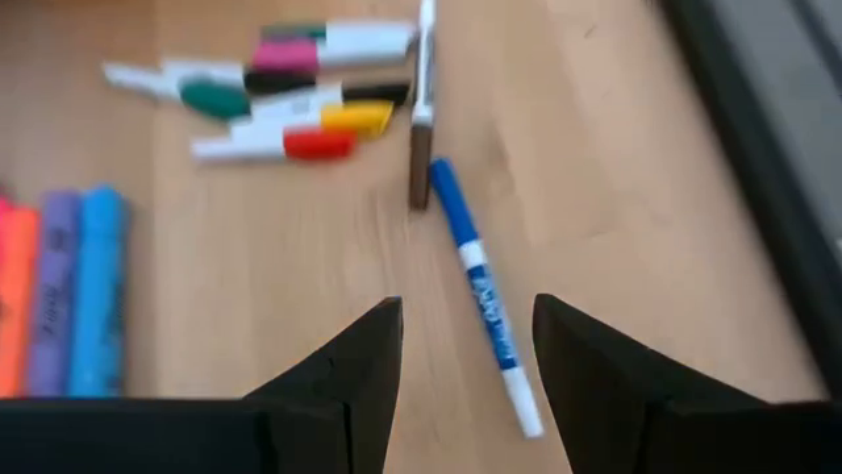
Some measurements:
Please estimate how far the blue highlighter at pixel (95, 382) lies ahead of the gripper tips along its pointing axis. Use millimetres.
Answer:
53 mm
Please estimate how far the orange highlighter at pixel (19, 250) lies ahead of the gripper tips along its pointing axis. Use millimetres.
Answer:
88 mm
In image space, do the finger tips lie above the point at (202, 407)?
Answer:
Yes
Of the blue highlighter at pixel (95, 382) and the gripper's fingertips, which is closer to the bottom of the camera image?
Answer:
The blue highlighter at pixel (95, 382)
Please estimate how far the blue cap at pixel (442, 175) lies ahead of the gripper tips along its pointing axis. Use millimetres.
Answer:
120 mm
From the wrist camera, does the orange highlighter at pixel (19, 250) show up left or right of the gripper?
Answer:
Left
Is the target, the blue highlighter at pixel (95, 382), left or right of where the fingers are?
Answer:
Left
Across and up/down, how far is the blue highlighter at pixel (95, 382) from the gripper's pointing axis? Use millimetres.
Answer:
Left: 155 mm, down: 67 mm
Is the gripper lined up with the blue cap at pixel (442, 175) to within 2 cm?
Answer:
Yes
